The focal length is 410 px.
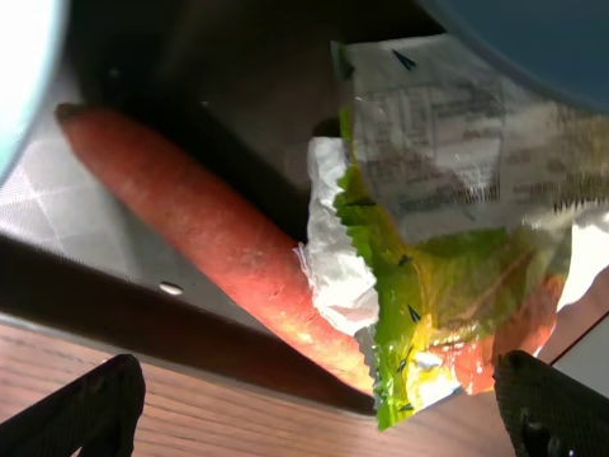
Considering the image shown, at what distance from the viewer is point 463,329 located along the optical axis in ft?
0.304

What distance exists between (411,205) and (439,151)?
0.015 m

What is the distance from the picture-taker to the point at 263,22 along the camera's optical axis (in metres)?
0.095

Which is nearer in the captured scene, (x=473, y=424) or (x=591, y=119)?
(x=591, y=119)

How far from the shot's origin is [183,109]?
0.331 feet

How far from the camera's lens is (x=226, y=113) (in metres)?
0.104

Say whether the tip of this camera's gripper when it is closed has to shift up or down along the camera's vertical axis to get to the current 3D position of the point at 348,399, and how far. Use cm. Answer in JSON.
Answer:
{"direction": "down", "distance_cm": 3.3}

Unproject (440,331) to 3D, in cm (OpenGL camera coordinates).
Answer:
(3.0, -2.3, -9.0)

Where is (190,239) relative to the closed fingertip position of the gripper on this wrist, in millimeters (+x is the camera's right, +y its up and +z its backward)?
(-29, 31, -3)

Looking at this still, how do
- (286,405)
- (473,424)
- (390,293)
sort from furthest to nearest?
(473,424) > (286,405) > (390,293)

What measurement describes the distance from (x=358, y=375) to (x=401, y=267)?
0.174 ft

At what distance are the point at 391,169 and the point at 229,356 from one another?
8.0 centimetres

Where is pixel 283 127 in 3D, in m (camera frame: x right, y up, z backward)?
(-0.005, 0.027, -0.110)

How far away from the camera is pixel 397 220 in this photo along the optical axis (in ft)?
0.319

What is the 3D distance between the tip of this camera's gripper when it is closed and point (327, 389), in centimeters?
6.7

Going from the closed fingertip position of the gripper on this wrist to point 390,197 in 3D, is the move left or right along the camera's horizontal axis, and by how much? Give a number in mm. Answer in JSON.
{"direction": "right", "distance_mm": 18}

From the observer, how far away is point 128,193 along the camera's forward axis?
3.58 inches

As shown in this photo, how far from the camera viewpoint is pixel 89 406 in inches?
2.98

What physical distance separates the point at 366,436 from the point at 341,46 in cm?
18.2

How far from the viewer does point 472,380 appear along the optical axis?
9.8cm

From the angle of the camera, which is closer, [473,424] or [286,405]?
[286,405]

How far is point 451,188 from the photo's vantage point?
0.335 ft

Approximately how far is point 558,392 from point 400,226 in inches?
1.79

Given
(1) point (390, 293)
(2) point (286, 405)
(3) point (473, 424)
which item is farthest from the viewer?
(3) point (473, 424)

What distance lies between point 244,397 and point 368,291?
87mm

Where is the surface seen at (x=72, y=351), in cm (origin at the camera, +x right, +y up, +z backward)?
(-7.3, -3.8, -13.2)
